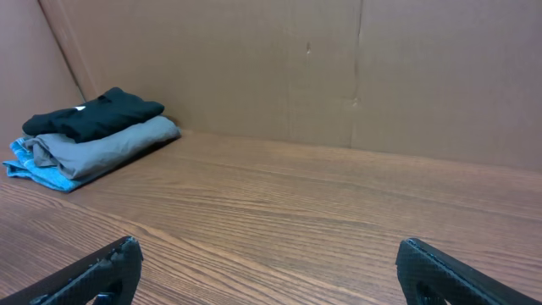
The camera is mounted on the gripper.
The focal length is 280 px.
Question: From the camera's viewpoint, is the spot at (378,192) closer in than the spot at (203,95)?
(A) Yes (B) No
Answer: (A) Yes

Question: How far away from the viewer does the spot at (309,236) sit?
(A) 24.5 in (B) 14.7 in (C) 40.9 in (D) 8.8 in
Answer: (B) 14.7 in

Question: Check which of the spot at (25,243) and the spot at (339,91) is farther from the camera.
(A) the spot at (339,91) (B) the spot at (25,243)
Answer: (A) the spot at (339,91)

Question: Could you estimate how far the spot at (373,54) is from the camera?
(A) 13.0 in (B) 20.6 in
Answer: (B) 20.6 in

